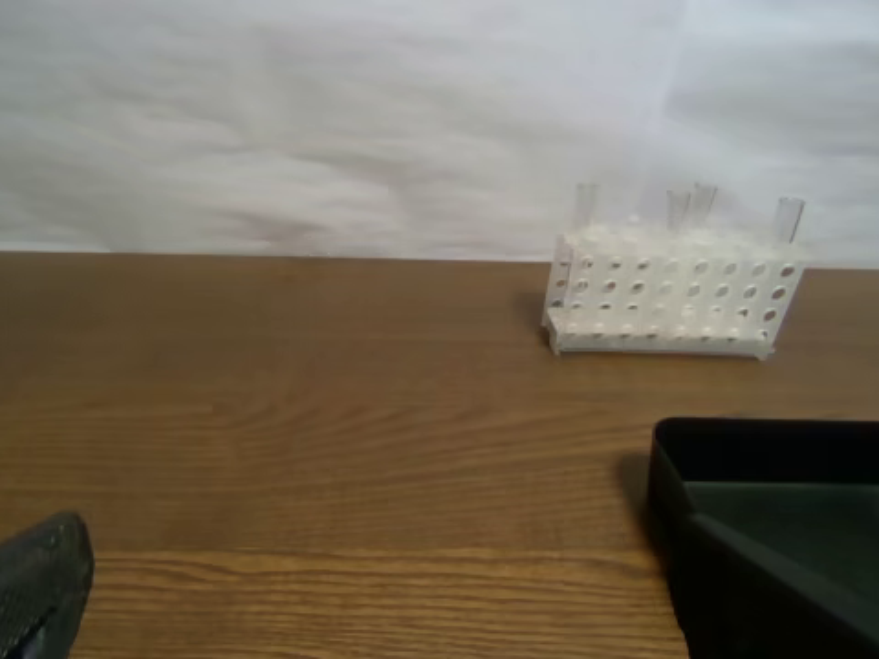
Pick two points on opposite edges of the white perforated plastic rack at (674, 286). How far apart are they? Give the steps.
True span ≈ 18.3 cm
Edges: (551, 266), (800, 273)
Span in the image = √((800 - 551)² + (273 - 266)²) = 249 px
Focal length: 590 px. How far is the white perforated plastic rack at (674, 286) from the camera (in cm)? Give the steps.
Depth = focal length × true span / span in the image = 590 × 18.3 / 249 = 43.4 cm
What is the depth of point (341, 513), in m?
0.328
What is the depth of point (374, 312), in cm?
53.3
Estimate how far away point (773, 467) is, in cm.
34.5
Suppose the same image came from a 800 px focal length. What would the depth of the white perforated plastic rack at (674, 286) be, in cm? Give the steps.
Depth = focal length × true span / span in the image = 800 × 18.3 / 249 = 58.8 cm
